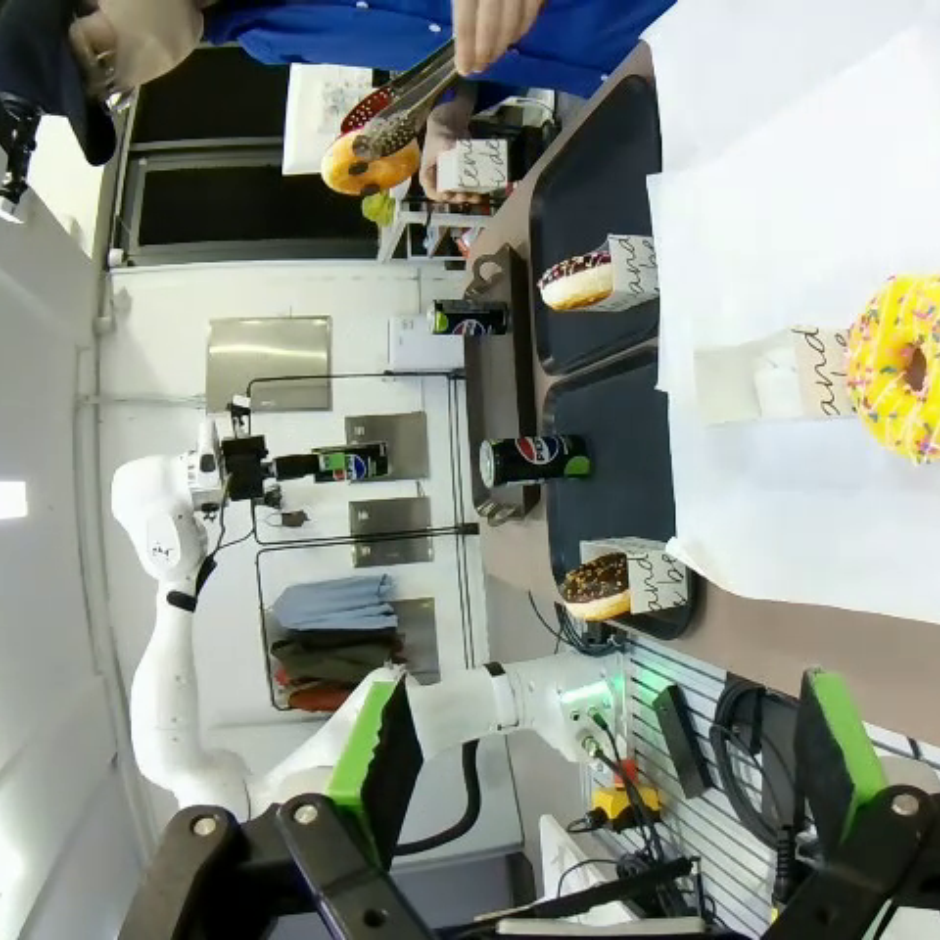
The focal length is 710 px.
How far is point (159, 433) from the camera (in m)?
2.961
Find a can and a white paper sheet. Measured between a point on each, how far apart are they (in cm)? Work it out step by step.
Can: at (512, 461), depth: about 69.2 cm
White paper sheet: at (864, 181), depth: about 34.4 cm
Difference in the image plane: about 26.0 cm
Depth difference = 69.2 - 34.4 = 34.8 cm
Distance = sqrt(difference in the image plane^2 + depth difference^2) = sqrt(26.0^2 + 34.8^2) = 43.4 cm
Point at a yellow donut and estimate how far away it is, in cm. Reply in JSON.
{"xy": [929, 422], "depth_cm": 29.5}
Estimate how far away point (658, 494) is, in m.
0.604
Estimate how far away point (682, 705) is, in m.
0.837
